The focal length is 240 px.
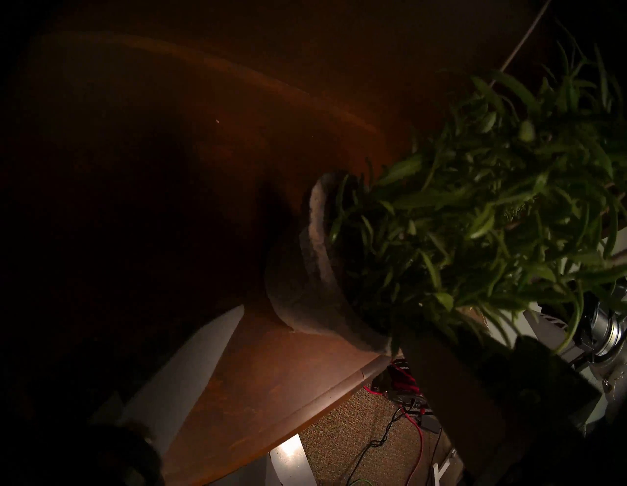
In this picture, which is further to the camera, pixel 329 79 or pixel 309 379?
pixel 329 79

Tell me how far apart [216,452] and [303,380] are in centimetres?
6.1

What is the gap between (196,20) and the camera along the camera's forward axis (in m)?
0.149

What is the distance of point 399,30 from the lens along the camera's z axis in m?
0.206

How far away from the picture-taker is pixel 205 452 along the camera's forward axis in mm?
93

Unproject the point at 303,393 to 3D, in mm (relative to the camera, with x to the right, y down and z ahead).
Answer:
(-5, 89, 135)

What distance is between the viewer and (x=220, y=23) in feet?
0.520

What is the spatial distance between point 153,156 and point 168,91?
0.199 ft

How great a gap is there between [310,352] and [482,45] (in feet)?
1.313

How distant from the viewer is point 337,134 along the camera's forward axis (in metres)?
0.272

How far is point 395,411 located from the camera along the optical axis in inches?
47.85

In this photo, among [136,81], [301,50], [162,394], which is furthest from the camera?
[301,50]

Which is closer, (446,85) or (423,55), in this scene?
(423,55)

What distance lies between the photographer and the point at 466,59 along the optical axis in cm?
25.8

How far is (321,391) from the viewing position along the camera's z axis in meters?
0.143

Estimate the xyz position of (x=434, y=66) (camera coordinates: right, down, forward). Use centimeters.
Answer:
(15.6, -22.7, 26.5)

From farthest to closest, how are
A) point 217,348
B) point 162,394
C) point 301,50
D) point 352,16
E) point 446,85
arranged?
point 446,85 > point 301,50 > point 352,16 > point 217,348 > point 162,394

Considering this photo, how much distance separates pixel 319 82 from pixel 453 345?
0.283 metres

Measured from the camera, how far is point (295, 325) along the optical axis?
0.135 meters

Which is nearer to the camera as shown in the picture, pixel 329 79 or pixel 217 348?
pixel 217 348

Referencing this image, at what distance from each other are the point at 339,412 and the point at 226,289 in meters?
1.155

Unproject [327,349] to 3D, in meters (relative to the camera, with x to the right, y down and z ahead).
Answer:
(0.010, 0.072, 0.158)

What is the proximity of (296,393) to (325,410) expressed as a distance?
0.033 meters
